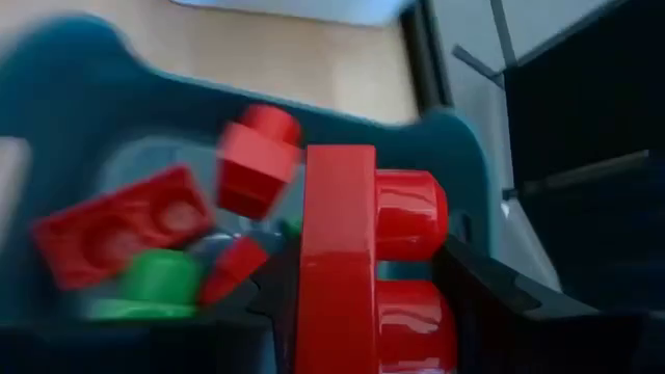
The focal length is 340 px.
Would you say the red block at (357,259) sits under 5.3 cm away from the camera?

Nope

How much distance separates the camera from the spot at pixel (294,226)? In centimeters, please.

20.7 cm

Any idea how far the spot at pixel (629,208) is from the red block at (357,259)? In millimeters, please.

1283 mm

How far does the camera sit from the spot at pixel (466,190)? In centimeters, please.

19.1 cm

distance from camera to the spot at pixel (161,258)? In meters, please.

0.136 m

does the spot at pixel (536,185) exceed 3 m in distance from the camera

Nope

